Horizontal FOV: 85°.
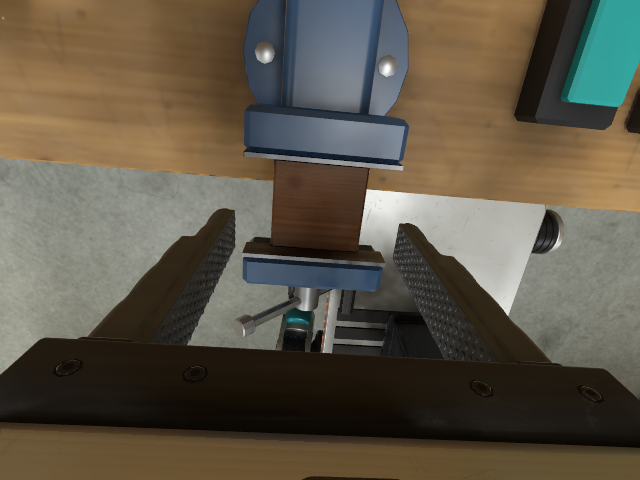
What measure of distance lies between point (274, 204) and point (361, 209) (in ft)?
0.22

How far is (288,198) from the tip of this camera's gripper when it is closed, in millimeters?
65

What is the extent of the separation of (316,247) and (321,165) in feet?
0.21

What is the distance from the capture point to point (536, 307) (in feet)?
4.95

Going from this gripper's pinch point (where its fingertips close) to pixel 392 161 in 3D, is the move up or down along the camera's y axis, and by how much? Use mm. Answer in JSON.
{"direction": "up", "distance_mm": 51}

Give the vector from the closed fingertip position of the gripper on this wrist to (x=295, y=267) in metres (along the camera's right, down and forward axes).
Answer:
(-0.017, 0.024, 0.060)

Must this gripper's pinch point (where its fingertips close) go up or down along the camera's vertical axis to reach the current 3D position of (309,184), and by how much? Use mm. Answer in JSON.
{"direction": "up", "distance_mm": 38}

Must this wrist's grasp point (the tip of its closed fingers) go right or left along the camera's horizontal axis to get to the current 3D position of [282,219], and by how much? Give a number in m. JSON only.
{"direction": "left", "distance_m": 0.027}

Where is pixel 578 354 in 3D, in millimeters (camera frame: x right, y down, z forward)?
(1201, 532, 1616)

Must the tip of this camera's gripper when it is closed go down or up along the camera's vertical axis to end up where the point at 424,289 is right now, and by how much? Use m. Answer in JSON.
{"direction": "down", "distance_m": 0.025}

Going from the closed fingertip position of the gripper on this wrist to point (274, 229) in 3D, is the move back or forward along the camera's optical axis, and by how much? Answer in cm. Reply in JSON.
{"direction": "forward", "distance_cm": 6.3}

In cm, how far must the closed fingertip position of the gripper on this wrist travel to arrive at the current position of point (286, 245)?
7.3

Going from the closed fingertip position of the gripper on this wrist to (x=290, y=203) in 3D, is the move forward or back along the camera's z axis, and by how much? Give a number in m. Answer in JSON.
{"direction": "forward", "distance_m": 0.056}

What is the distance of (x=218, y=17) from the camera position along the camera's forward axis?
31.4 cm

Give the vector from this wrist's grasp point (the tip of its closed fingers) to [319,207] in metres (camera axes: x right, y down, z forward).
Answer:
(0.002, -0.022, 0.057)

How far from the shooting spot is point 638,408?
72 mm

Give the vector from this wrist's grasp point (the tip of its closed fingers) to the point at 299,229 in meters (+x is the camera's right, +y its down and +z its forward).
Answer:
(-0.014, -0.005, 0.064)

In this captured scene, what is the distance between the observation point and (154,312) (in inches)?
4.05

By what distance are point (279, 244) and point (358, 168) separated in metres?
0.09

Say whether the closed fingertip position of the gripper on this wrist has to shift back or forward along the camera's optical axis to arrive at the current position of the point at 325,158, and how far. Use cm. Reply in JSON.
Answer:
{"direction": "forward", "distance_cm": 3.1}
